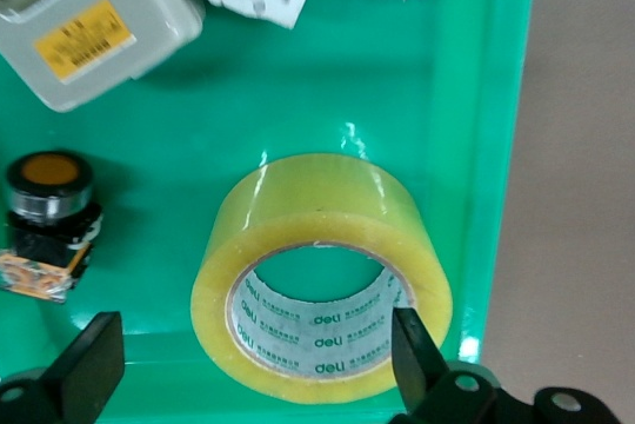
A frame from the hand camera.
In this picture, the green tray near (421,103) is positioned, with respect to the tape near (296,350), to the right.
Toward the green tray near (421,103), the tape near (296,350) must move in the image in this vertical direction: up.
